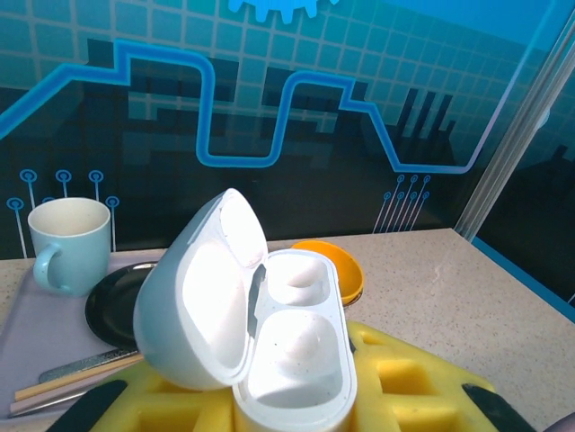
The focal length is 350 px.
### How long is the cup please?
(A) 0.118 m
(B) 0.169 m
(A) 0.118 m

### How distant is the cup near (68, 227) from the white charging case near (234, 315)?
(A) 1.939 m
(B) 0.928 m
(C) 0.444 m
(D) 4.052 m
(C) 0.444 m

